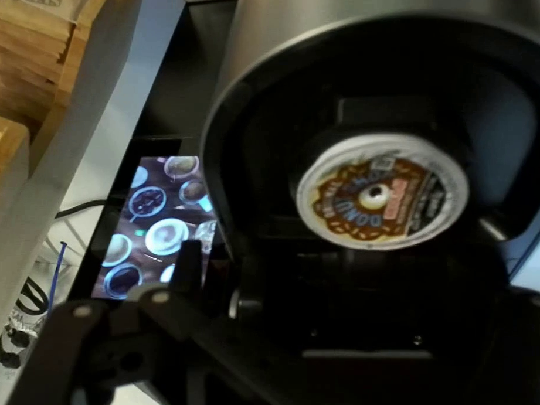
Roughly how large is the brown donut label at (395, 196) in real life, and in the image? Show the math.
Physical size: about 3.9 cm
Endpoints: (318, 217), (442, 184)
Size in pixels = sqrt((442 - 318)^2 + (217 - 184)^2) = 128 px
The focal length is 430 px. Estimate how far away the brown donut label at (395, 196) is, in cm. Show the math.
Depth = focal length * physical size / size in pixels = 430 * 3.9 / 128 = 13.1 cm
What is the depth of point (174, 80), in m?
0.308
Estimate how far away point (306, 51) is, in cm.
10.8
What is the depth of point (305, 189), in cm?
13.7
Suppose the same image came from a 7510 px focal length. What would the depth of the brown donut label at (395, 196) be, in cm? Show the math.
Depth = focal length * physical size / size in pixels = 7510 * 3.9 / 128 = 228.8 cm
